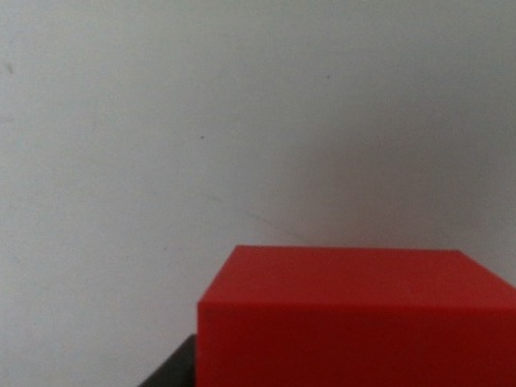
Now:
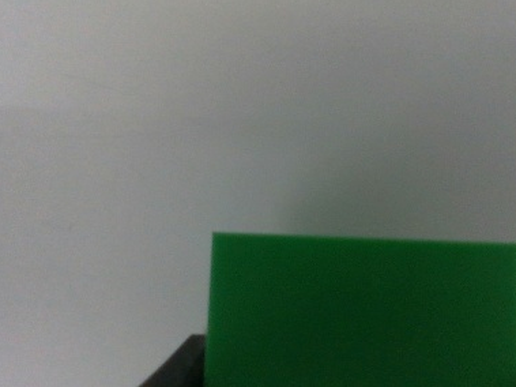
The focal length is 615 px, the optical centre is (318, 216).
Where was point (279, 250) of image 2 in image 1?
moved
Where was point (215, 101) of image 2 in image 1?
out of view
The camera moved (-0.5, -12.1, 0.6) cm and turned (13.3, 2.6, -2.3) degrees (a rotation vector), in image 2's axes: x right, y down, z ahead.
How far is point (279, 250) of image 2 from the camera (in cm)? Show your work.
Same point in image 1: it moved, so can't triangulate
Depth by eye ≈ 10.6 cm
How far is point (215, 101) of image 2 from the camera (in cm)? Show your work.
Same point in image 1: out of view, so can't triangulate
Depth by eye ≈ 16.7 cm
